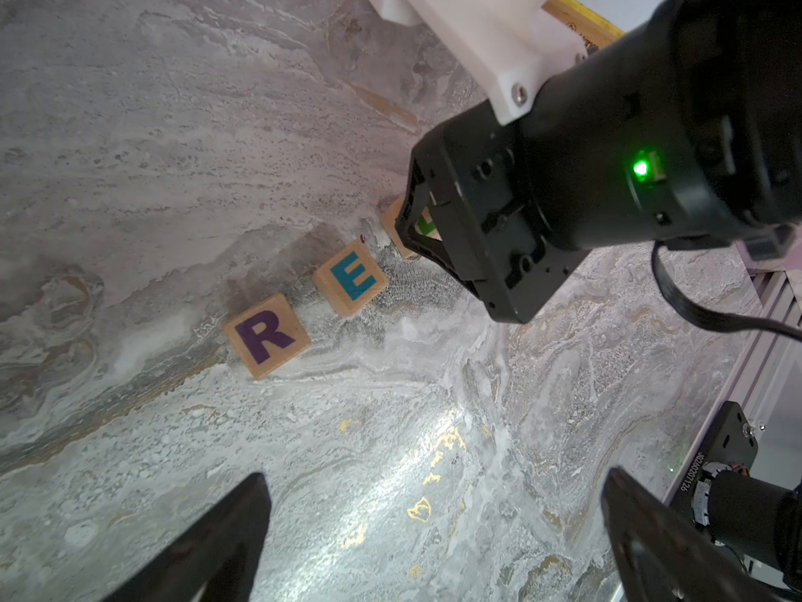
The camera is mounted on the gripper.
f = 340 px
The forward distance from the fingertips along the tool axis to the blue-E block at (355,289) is 10.2 cm.
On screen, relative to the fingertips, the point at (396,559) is lower.
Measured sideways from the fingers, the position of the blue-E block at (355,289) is 4.4 cm left.
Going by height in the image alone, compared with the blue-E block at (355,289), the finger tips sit lower.
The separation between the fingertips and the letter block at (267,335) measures 11.0 cm.
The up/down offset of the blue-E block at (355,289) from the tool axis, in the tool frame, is 0.8 cm up.
